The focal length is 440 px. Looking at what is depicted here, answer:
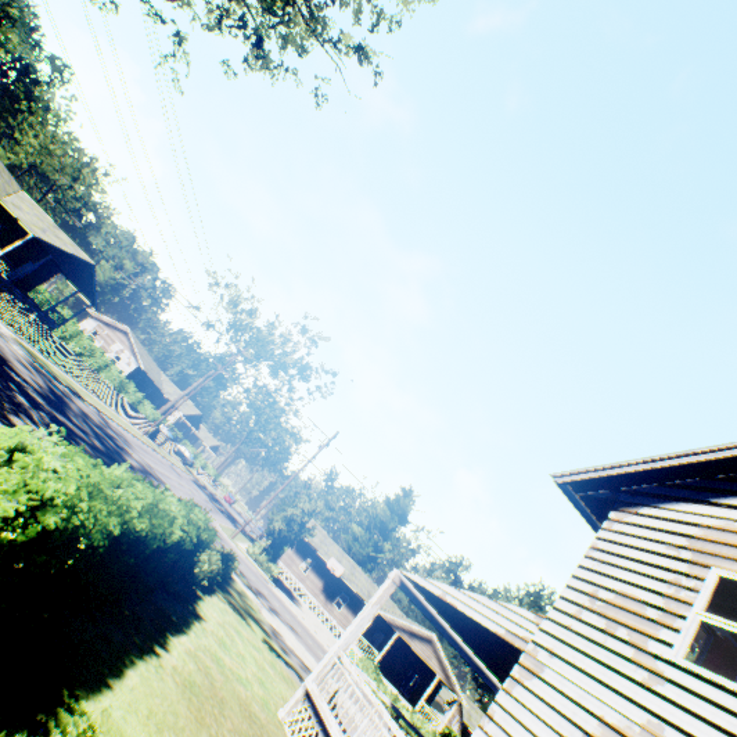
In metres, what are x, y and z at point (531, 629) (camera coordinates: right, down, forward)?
(2.91, 4.72, 8.28)

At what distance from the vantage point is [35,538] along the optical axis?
3.89 metres

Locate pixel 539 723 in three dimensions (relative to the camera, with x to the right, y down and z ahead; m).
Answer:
(2.54, 5.34, 6.91)

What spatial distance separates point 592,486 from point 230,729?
8496mm

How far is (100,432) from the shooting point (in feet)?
68.8

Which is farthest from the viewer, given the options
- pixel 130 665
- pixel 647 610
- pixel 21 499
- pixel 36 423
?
pixel 36 423

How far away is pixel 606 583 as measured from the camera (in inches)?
317

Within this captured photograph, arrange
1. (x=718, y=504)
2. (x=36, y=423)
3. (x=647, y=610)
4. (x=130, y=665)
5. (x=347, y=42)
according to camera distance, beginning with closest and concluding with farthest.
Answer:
(x=130, y=665), (x=647, y=610), (x=718, y=504), (x=36, y=423), (x=347, y=42)

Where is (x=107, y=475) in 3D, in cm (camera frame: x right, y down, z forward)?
(-349, 143, 577)

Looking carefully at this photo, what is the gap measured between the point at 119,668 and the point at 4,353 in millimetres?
15172

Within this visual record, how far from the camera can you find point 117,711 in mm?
5515

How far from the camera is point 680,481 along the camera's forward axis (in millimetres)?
8720

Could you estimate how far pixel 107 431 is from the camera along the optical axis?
23.3m

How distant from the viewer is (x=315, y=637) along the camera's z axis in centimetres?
3002

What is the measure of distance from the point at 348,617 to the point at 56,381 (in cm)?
3754

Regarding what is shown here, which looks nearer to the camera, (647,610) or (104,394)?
(647,610)

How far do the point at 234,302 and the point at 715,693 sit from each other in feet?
169

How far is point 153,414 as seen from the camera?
43.3 m

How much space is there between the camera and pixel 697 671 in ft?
20.2

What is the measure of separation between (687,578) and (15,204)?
44504mm

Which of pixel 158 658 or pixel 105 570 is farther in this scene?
pixel 158 658

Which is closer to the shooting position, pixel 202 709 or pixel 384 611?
pixel 202 709

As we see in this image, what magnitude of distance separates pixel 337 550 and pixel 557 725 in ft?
157
